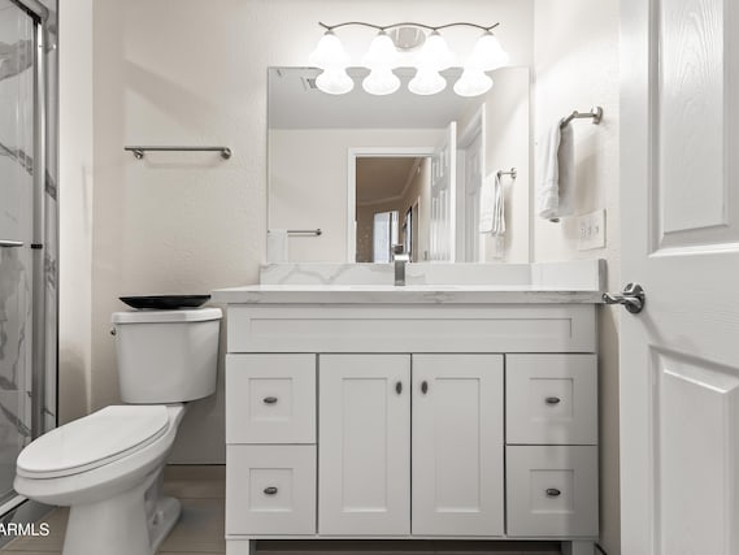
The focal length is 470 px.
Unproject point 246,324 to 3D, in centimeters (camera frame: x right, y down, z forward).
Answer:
(-38, 15, 145)

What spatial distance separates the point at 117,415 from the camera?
1591 millimetres

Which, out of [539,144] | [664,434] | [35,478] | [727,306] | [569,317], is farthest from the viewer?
[539,144]

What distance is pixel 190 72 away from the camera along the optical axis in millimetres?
2054

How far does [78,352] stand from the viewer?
2023mm

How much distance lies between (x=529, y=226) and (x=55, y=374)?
2.08 metres

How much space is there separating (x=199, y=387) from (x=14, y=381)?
68 cm

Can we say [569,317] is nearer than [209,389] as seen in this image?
Yes

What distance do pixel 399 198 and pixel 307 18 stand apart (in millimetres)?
892

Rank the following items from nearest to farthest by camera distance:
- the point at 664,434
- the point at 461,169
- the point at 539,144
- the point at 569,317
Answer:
1. the point at 664,434
2. the point at 569,317
3. the point at 539,144
4. the point at 461,169

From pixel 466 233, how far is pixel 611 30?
0.90 metres

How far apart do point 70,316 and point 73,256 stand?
0.83 feet

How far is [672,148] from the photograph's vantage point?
82 cm

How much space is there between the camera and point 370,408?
145 centimetres

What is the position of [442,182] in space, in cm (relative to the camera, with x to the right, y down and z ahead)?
(32, -41, 203)

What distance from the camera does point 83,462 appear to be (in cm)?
125

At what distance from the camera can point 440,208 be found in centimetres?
204

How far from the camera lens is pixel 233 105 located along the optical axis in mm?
2061

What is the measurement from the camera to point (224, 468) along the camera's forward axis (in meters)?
2.07

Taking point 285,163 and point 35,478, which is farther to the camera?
point 285,163

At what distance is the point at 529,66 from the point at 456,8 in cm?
41

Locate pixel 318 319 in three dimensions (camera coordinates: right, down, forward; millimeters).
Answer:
(-158, 130, 1456)
